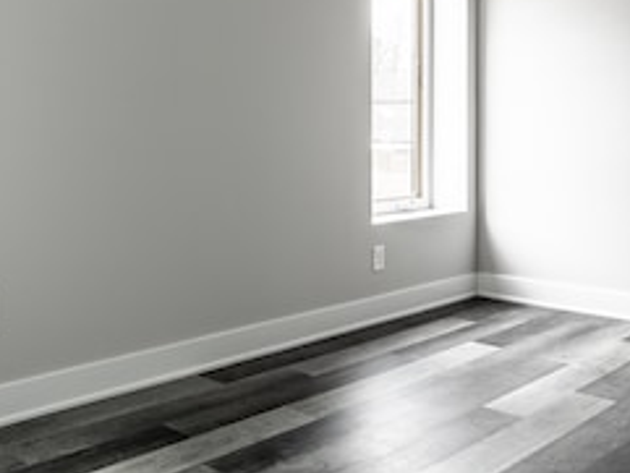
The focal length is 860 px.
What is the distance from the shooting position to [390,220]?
4.53m

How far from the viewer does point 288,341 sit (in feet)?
13.2

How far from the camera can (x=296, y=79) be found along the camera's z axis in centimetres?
391

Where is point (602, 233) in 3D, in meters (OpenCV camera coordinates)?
(1.53, -0.02, 4.56)

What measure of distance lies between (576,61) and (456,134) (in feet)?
2.64

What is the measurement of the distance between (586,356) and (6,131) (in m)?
2.56

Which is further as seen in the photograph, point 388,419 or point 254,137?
point 254,137

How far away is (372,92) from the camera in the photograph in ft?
14.7

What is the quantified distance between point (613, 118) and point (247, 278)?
2115mm

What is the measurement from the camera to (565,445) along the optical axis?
9.25 feet

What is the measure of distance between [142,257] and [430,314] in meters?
1.81

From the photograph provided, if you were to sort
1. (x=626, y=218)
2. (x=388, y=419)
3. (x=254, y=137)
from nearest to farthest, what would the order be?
(x=388, y=419) < (x=254, y=137) < (x=626, y=218)

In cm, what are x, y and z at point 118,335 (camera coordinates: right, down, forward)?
(-74, 36, 337)

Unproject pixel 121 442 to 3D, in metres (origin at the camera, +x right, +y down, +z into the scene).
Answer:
(-0.61, 0.65, 2.88)

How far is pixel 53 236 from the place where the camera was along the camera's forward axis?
3114mm

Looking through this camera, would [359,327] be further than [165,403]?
Yes

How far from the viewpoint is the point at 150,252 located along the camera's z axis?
3.42 meters

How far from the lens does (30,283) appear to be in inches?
121

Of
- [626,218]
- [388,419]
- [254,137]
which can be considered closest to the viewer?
[388,419]

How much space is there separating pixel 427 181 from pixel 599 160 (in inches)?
40.2

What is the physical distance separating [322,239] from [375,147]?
0.81 meters

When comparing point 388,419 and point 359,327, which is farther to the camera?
point 359,327

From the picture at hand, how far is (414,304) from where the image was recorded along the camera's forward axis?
4700mm
